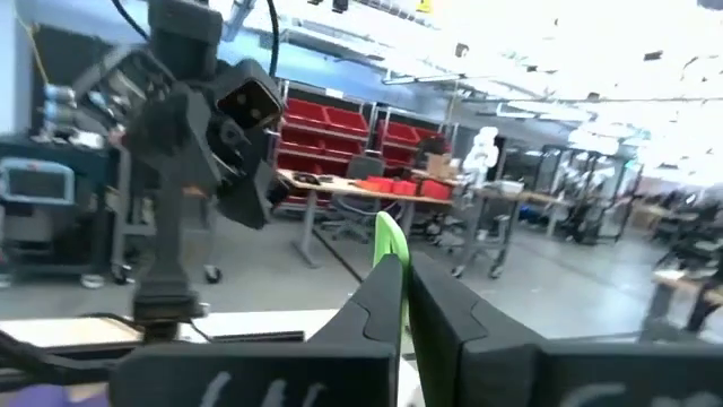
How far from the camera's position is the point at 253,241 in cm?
375.7

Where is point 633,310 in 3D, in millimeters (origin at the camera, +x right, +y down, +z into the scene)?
(2690, 1037, 3610)

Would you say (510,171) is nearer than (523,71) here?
No

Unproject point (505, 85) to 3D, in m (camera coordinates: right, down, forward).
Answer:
(2.115, -1.794, 5.416)

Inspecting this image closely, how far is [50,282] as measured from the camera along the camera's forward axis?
2.27m

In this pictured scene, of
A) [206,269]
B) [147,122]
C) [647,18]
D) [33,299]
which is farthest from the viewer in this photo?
[647,18]

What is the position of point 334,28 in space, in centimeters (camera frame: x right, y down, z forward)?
(-37.2, -233.2, 479.8)

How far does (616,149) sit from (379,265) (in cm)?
636.8

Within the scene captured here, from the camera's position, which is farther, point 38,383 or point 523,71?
point 523,71

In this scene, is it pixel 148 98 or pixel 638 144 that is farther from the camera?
pixel 638 144

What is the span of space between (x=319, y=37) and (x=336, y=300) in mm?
3623

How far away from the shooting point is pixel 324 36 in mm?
4874

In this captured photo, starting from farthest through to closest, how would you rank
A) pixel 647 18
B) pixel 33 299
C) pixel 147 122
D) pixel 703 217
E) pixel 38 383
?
pixel 703 217 → pixel 647 18 → pixel 33 299 → pixel 38 383 → pixel 147 122

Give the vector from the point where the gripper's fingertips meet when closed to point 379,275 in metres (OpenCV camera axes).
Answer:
(-0.007, -0.002, -0.021)

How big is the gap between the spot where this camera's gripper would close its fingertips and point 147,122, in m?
0.23

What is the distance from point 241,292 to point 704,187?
230.08 inches

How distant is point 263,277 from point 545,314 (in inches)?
95.20

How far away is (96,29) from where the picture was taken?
399.4 cm

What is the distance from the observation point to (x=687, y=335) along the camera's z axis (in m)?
1.95

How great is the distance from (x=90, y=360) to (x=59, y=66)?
456.2 centimetres

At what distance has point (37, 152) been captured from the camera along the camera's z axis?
201.0 cm

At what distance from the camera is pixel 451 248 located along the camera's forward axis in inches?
178.68

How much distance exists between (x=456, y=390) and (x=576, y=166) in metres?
6.26

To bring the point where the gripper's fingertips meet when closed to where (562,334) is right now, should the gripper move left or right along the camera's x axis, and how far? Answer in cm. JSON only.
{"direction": "right", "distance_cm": 154.9}

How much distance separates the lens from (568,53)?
14.871ft

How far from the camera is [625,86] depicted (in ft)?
15.98

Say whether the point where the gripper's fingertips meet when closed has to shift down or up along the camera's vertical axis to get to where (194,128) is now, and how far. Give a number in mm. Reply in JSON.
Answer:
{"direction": "up", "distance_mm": 72}
